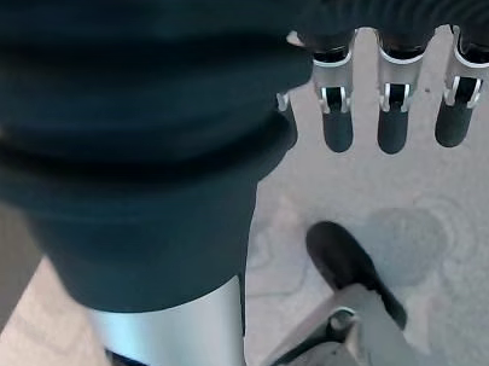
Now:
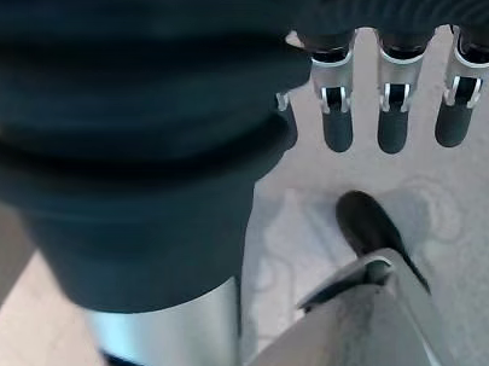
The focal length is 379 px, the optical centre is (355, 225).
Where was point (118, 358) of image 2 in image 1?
on the gripper
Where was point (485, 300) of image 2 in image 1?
[463, 319]
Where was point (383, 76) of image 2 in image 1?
on the gripper
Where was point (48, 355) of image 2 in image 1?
out of view
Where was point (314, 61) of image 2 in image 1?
on the gripper
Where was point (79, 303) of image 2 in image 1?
on the gripper
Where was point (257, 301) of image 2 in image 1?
hidden
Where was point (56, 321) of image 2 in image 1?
out of view
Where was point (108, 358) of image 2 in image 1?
on the gripper
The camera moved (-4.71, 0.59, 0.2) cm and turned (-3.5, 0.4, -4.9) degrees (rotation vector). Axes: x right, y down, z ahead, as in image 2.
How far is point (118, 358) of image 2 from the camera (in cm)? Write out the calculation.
In image 1: it moves with the camera, so can't triangulate
Depth by eye ≈ 8.5 cm
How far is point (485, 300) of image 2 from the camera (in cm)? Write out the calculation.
In image 1: (463, 319)
Lens distortion: small
Corrected for the turn = (463, 319) rotated by (3.5, -0.4, 4.9) degrees = (451, 303)
Shift in x = 451 − 485 = -34 px
Pixels from centre = 451 − 355 = 96 px
Depth = (focal length × move right − pixels from centre × move ahead) ÷ shift = (379 × (-4.71) − 96 × 0.2) ÷ (-34) = (-1785.09 − 19.2) ÷ (-34) = -1804.29 ÷ (-34) = 53.1 cm
